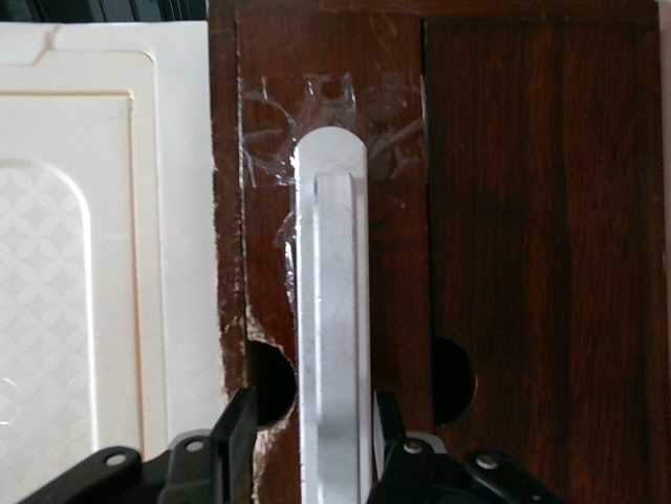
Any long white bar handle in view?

yes

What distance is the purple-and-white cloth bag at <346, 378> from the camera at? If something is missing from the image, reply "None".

None

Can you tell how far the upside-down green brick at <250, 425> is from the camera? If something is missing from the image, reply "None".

None

